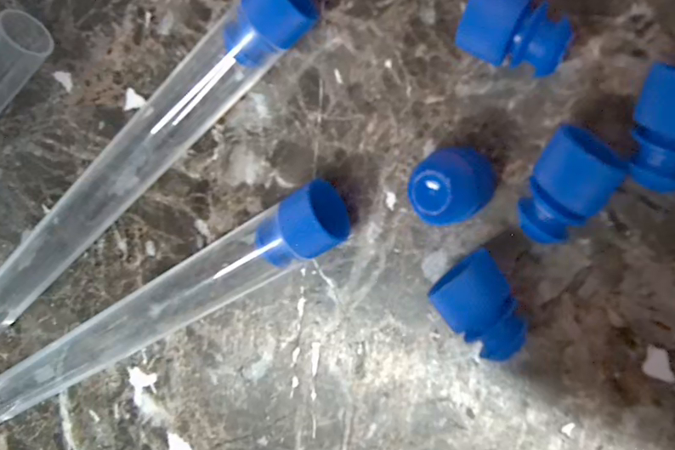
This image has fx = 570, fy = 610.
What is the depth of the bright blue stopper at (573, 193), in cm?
10.4
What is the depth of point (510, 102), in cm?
12.4
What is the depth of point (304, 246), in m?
0.132
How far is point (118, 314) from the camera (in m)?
0.168
